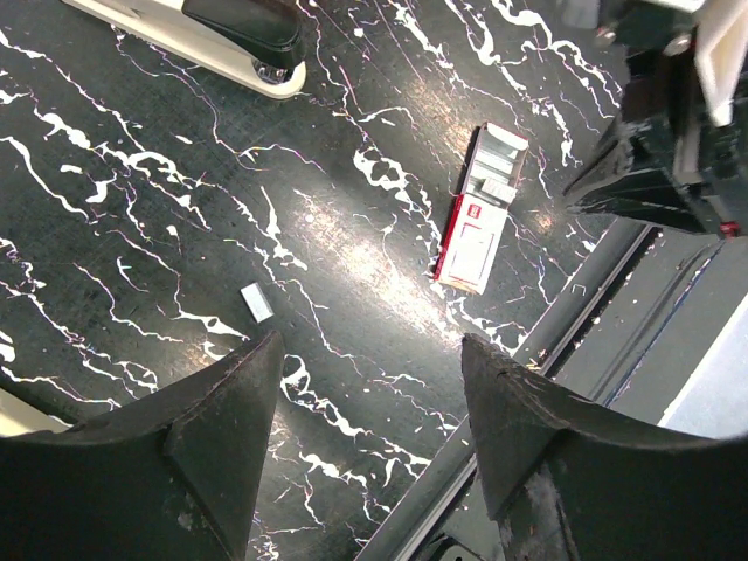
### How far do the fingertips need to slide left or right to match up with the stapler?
About 73 millimetres left.

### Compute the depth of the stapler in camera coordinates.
Its depth is about 250 millimetres.

